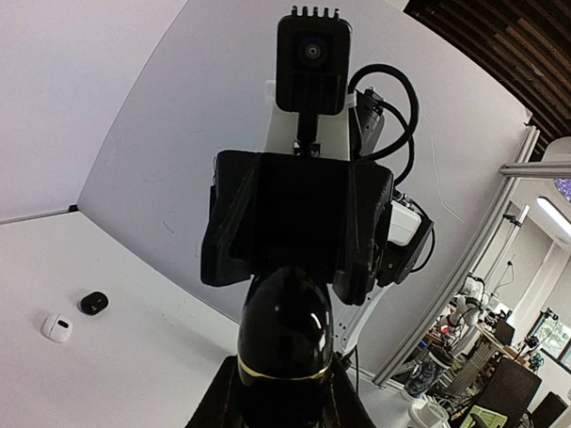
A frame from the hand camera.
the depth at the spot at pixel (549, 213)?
~3618 mm
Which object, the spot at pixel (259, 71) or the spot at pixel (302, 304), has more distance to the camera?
the spot at pixel (259, 71)
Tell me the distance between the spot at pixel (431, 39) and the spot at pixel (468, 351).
~4594 mm
